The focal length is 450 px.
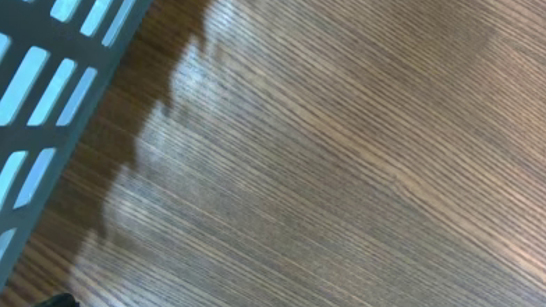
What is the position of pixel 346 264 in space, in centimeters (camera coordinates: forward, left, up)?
(23.7, -3.9, -5.9)

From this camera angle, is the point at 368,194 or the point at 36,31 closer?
the point at 36,31

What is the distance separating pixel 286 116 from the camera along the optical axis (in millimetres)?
241

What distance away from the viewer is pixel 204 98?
0.24m

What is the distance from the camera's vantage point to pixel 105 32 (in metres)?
0.22

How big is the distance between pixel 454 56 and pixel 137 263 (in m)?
0.20

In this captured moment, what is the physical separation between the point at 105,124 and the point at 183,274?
0.09 meters

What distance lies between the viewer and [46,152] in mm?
222

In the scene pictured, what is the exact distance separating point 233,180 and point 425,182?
0.10 meters

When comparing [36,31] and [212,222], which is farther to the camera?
[212,222]

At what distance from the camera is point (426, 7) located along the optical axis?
0.23m

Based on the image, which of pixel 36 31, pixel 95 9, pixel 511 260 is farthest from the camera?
pixel 511 260

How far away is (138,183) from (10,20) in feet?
0.37

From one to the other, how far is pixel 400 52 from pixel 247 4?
85mm

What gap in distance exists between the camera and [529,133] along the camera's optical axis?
0.23 metres

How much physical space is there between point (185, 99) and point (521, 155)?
18.1cm

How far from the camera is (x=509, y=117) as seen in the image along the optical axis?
22.9cm

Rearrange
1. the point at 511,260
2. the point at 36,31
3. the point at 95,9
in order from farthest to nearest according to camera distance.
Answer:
1. the point at 511,260
2. the point at 95,9
3. the point at 36,31

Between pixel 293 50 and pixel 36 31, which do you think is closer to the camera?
pixel 36 31

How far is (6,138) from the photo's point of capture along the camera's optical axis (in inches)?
7.27

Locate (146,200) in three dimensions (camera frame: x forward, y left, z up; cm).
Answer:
(24.7, 6.6, -2.5)

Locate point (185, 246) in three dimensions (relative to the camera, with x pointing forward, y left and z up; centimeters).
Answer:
(24.5, 4.5, -4.9)

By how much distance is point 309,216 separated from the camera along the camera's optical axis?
23.9 cm
